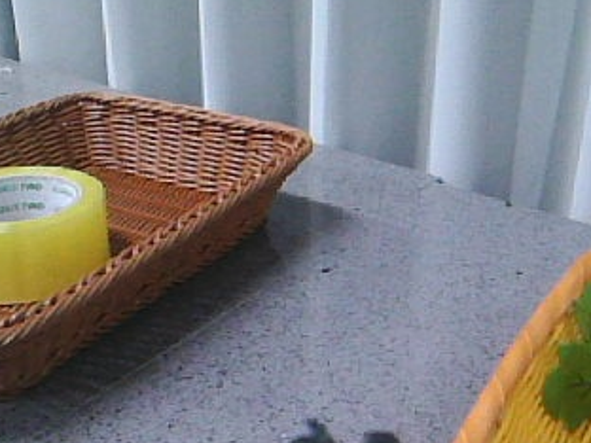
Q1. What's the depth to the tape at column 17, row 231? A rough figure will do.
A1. About 56 cm

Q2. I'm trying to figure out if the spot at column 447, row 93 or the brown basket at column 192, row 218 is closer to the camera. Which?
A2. The brown basket at column 192, row 218

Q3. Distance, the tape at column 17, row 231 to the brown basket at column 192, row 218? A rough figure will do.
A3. About 10 cm

